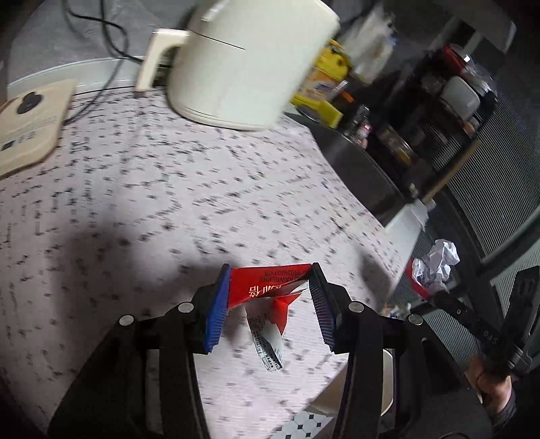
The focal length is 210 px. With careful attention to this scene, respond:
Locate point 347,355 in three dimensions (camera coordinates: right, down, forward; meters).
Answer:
(0.082, 0.148, 0.175)

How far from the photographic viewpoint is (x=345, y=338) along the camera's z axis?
0.216 feet

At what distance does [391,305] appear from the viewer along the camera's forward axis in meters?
0.86

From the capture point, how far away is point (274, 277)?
0.12 meters

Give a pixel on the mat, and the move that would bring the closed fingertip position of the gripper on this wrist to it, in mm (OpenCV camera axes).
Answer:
(142, 189), offset (-129, -62, 50)

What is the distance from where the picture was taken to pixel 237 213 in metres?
0.22

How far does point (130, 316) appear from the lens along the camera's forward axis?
0.06m

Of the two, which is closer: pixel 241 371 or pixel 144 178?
pixel 241 371

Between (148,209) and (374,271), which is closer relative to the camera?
(148,209)

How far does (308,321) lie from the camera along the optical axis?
0.18 m

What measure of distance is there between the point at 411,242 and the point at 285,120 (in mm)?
414

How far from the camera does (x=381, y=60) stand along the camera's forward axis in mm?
496

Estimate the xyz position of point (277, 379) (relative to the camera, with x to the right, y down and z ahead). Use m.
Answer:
(0.006, 0.136, 0.135)

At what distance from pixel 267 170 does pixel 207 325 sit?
0.25m

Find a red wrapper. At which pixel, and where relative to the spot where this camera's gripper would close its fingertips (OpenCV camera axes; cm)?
(267, 287), offset (-0.1, 0.6, -1.6)

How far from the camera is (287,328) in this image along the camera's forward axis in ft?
0.56

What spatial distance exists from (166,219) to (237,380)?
15.4 cm

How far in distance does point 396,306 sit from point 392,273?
769 millimetres
